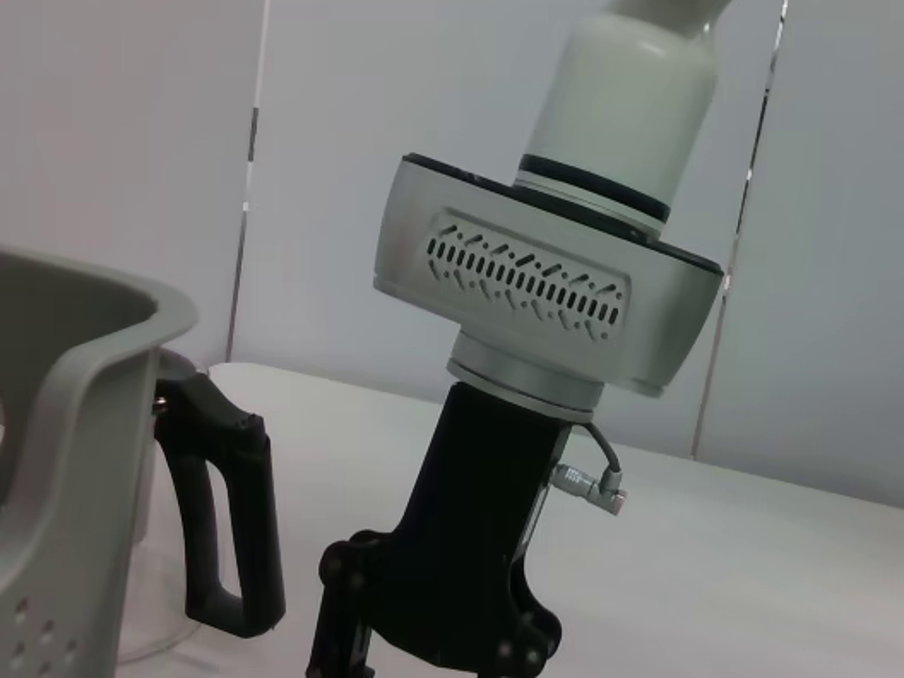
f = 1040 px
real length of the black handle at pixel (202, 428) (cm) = 11.0
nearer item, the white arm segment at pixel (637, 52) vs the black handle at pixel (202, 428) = white arm segment
